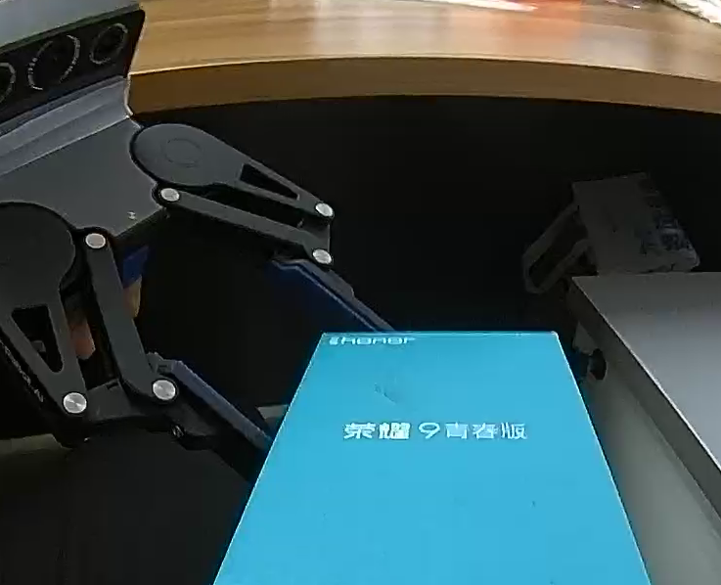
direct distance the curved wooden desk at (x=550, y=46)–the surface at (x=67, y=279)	38.8 cm
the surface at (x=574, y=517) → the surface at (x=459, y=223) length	105.9 cm
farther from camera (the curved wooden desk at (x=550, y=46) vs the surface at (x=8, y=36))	the curved wooden desk at (x=550, y=46)
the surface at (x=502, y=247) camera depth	120.2 cm
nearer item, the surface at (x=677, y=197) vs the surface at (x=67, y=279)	the surface at (x=67, y=279)
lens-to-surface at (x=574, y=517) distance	13.2 cm
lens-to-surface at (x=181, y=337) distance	116.3 cm
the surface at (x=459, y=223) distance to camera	117.3 cm
